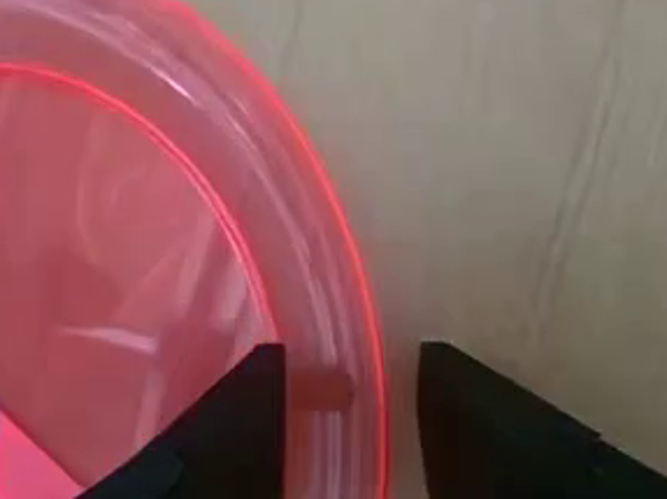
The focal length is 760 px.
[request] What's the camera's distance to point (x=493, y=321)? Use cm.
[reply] Around 11.5 cm.
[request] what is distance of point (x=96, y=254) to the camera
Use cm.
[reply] Depth: 12.4 cm.
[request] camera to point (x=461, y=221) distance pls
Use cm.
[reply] The depth is 11.7 cm.
